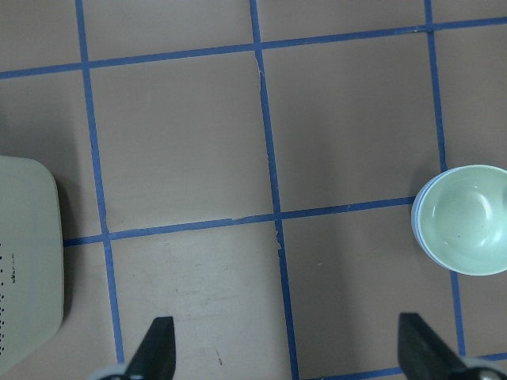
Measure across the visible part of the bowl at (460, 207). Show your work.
True span ≈ 13.4 cm
Edges: (459, 167), (459, 271)
Apparent span = 271 − 167 = 104 px
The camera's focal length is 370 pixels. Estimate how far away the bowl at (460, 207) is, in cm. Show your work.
Depth = focal length × true span ÷ apparent span = 370 × 13.4 ÷ 104 = 47.7 cm
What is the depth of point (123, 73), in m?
0.513
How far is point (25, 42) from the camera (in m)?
0.510
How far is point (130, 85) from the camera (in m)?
0.513
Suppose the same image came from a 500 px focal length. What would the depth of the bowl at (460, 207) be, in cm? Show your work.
Depth = focal length × true span ÷ apparent span = 500 × 13.4 ÷ 104 = 64.4 cm
